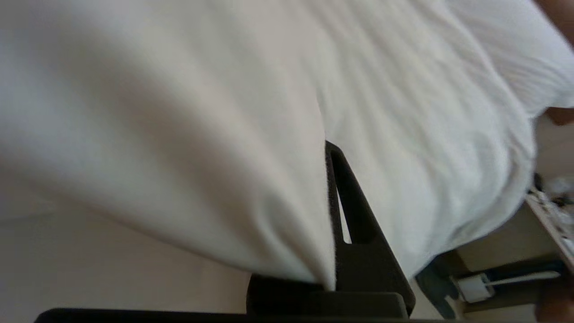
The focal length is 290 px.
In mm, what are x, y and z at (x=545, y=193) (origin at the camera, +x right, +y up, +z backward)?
(1258, -136, -1416)

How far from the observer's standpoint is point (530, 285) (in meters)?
1.48

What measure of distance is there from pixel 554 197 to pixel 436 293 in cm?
75.4

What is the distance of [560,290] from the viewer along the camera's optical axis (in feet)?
4.46

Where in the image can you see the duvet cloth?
[179, 112]

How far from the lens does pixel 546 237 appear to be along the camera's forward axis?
1.36 meters

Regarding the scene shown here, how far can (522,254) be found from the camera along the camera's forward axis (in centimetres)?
147.0

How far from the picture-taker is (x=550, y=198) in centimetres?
140.8

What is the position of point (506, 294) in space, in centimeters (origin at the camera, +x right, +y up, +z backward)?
(116.8, -69.8, -155.4)

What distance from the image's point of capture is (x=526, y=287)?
1491mm

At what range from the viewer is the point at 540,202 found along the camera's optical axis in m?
1.34

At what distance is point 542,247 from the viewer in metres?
1.40
